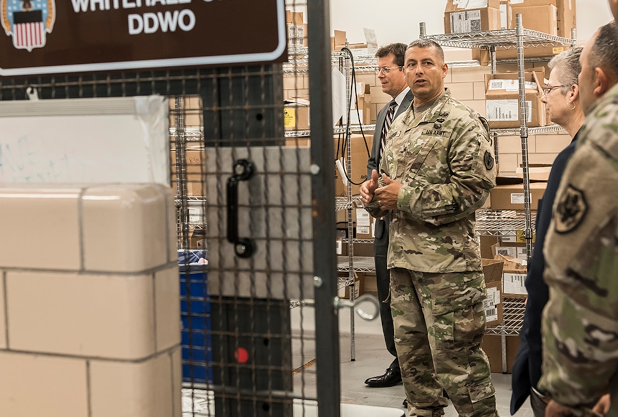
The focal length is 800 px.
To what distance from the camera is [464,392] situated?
3099mm

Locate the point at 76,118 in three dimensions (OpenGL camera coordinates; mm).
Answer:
(-361, 140, -1229)

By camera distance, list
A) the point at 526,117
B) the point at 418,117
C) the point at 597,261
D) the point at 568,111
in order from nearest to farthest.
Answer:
the point at 597,261 → the point at 568,111 → the point at 418,117 → the point at 526,117

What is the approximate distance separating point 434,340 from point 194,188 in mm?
2095

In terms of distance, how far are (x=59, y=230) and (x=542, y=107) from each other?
440 centimetres

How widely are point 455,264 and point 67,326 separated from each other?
224 cm

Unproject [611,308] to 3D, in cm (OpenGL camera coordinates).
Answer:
(37, -12, -99)

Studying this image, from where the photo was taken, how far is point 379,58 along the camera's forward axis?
15.6 ft

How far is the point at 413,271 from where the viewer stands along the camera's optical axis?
328 centimetres

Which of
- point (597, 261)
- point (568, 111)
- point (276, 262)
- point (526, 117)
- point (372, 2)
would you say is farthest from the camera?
point (372, 2)

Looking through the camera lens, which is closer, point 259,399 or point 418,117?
point 259,399

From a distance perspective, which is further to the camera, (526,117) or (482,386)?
(526,117)

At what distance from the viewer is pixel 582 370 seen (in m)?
1.04

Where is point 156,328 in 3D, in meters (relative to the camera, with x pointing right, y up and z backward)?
(-0.21, -0.17, -1.11)

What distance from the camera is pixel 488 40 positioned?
16.8ft

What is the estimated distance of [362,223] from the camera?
5535mm

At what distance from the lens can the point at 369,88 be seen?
6.78 m

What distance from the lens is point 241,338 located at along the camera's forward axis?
1.22m

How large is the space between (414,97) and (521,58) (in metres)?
0.79

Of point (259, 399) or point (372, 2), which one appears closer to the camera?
point (259, 399)

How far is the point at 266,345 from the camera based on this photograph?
1.21 meters

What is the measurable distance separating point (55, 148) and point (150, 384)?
1.33ft

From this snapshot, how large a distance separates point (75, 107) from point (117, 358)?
1.31 ft
